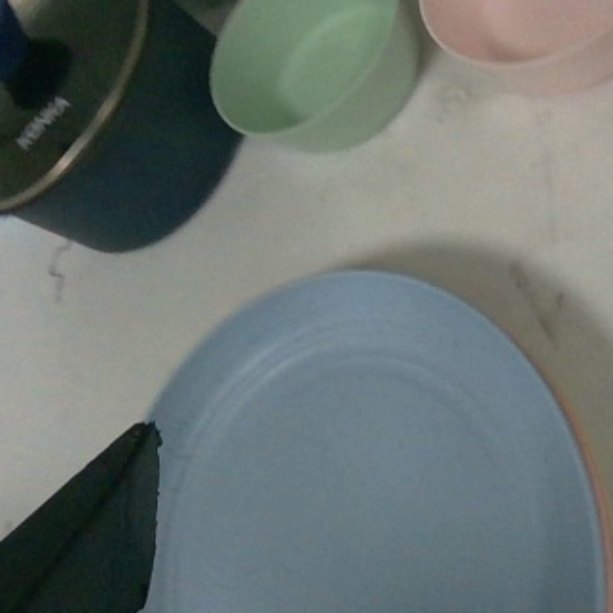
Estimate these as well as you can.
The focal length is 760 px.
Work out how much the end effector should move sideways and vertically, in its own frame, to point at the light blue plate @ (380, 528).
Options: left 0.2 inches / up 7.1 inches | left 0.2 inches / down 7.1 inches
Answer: left 0.2 inches / down 7.1 inches
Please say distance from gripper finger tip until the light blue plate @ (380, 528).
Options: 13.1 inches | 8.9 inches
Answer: 8.9 inches
